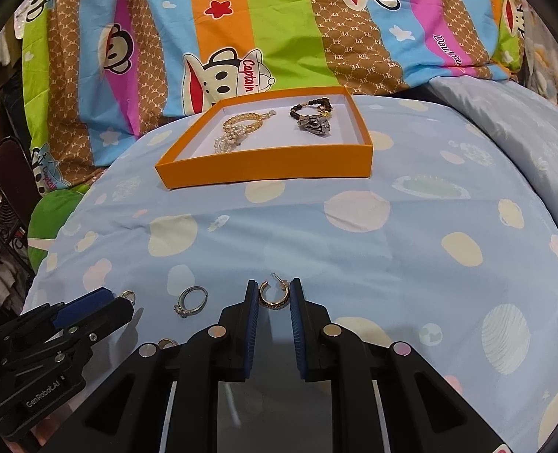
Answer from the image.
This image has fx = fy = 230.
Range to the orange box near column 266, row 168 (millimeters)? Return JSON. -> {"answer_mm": 195}
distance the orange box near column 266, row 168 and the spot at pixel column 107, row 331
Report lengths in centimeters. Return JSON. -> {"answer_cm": 18}
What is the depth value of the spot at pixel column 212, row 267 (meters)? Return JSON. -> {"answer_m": 0.15}
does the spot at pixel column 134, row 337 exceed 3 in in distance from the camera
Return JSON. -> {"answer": true}
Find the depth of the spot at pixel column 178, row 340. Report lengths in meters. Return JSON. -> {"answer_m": 0.12}
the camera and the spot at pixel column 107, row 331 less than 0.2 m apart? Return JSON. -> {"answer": true}
